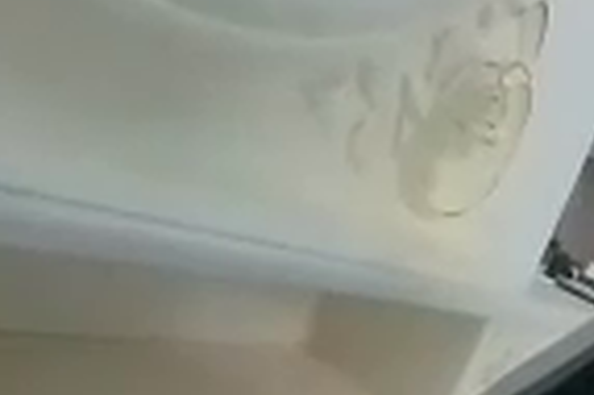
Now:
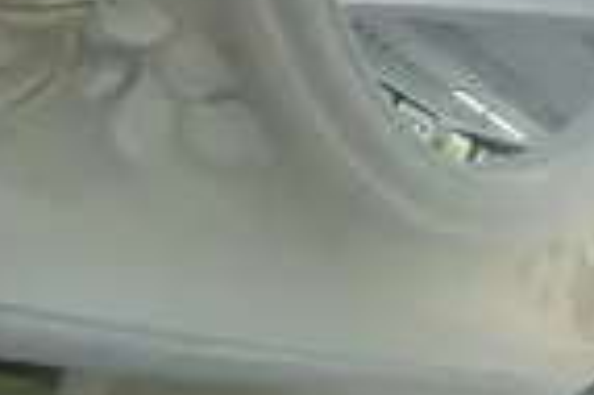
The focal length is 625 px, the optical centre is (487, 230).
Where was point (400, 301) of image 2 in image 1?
[108, 130]
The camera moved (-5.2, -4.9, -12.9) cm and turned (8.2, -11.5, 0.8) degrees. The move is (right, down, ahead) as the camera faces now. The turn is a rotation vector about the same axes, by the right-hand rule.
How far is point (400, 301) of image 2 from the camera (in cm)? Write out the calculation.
Match in image 1: (108, 130)
Lens distortion: too large to triangulate
Estimated depth: about 39.6 cm
